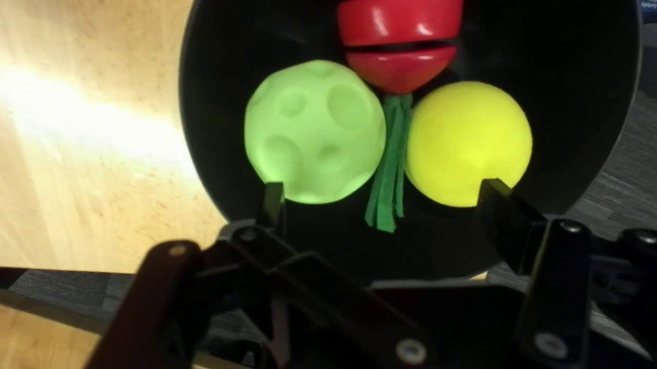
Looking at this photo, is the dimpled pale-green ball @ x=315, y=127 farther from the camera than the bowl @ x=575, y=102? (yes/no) No.
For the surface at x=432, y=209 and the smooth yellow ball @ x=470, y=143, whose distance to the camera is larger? surface at x=432, y=209
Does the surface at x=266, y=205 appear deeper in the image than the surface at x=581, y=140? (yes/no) No.
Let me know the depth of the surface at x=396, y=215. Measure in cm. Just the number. 22.7
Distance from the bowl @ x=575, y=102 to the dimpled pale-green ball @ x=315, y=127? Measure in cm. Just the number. 13.6
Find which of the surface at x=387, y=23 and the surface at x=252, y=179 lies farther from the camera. surface at x=252, y=179
